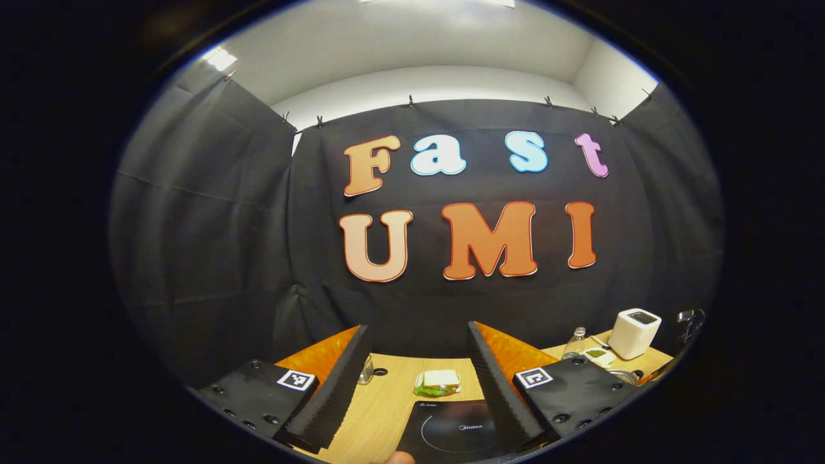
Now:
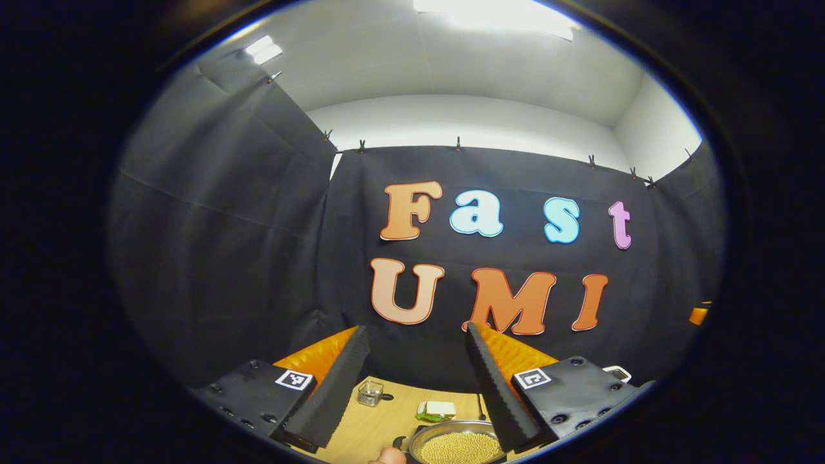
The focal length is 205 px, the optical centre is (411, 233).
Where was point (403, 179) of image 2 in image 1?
[360, 140]
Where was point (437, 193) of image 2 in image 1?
[395, 145]
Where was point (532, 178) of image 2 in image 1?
[489, 118]
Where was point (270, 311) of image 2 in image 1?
[245, 286]
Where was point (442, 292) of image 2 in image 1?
[414, 238]
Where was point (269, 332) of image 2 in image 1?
[248, 310]
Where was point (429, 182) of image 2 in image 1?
[386, 136]
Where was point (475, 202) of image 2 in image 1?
[434, 145]
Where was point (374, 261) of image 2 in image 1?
[342, 220]
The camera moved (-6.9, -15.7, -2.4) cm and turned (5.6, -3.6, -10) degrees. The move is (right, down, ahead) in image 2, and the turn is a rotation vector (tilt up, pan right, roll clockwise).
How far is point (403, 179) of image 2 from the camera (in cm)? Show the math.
In image 1: (360, 140)
Lens distortion: too large to triangulate
Estimated depth ≈ 97.4 cm
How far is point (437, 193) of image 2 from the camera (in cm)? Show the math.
In image 1: (395, 145)
Lens distortion: too large to triangulate
Estimated depth ≈ 89.7 cm
